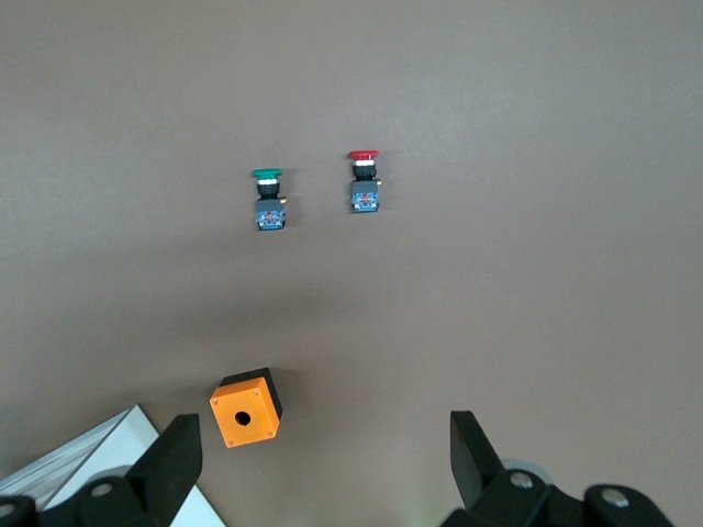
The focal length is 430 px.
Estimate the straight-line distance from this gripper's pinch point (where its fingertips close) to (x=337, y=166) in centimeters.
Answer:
44.5

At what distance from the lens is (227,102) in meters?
0.548

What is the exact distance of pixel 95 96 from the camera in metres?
0.547

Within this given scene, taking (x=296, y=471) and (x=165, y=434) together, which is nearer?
(x=165, y=434)

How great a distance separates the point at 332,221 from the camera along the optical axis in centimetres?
58.2

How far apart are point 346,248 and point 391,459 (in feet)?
1.126

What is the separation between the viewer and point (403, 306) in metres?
0.608

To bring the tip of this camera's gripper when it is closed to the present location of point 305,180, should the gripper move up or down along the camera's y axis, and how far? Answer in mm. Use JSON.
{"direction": "up", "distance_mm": 173}

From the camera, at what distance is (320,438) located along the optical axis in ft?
2.154

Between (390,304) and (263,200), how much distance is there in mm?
227

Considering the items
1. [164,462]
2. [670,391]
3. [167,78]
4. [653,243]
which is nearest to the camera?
[164,462]

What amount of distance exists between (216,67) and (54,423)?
58.6cm

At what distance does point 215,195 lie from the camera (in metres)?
0.575

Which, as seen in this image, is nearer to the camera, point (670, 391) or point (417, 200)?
point (417, 200)

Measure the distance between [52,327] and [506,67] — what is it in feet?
2.388

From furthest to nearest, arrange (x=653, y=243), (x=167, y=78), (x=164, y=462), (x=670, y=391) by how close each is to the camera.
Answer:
(x=670, y=391) > (x=653, y=243) > (x=167, y=78) > (x=164, y=462)

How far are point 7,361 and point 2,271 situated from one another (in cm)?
14.0

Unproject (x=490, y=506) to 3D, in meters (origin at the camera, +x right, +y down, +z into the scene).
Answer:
(0.031, 0.054, 0.095)

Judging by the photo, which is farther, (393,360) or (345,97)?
(393,360)

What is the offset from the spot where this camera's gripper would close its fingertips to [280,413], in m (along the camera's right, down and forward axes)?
(-0.099, 0.162, 0.470)

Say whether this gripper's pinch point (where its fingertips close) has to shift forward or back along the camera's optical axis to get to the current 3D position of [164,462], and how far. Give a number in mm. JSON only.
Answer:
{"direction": "back", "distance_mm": 44}

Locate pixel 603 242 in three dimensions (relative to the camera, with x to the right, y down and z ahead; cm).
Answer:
(34.6, -3.2, 58.5)

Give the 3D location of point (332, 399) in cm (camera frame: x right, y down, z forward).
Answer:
(-3.3, 20.2, 64.1)

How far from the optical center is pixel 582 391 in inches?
25.01

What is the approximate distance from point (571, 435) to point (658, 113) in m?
0.476

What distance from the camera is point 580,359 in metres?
0.624

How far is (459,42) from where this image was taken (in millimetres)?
530
